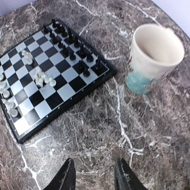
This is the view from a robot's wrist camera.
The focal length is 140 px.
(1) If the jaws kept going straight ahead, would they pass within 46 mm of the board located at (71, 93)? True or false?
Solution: False
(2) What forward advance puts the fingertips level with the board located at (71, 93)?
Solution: About 206 mm
